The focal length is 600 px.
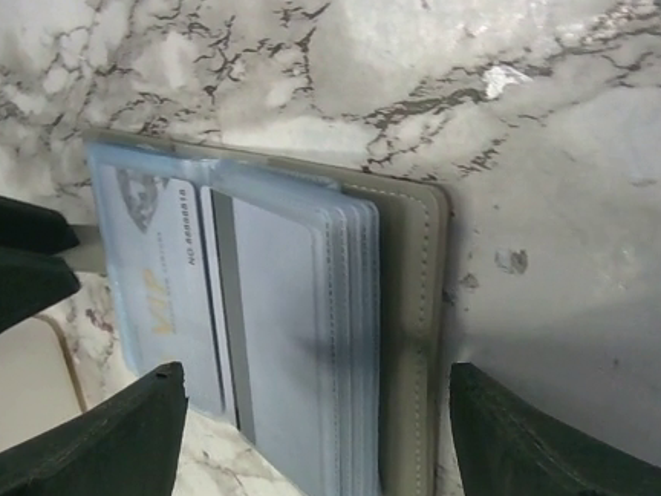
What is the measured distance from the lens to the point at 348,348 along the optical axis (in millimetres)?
149

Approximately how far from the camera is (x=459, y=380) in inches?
5.30

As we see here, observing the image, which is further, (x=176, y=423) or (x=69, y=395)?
(x=69, y=395)

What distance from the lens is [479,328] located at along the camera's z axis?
141mm

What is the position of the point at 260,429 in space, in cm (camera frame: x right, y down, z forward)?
(-2.3, 5.9, 19.1)

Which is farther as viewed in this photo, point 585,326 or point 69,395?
point 69,395

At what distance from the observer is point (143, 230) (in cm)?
21.0

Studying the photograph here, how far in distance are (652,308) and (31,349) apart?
0.958 ft

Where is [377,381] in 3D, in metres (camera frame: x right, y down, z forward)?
(0.012, 0.035, 0.153)

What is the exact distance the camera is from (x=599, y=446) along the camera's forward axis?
0.287 feet

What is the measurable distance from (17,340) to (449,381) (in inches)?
9.52

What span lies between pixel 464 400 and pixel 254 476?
132 millimetres

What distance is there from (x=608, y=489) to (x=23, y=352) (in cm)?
30.1

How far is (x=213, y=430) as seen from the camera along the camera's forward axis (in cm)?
24.3

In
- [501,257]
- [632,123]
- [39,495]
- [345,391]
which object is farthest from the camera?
[345,391]

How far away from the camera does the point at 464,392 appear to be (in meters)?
0.129

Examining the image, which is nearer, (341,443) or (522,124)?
(522,124)

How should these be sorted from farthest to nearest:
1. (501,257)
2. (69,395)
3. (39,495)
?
(69,395), (501,257), (39,495)

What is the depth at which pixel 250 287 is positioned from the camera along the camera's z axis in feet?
0.562

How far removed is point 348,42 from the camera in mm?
145

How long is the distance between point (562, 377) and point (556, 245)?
0.099ft

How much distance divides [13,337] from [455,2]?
0.270 m

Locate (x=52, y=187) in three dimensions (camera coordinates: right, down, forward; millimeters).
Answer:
(-127, -27, 277)
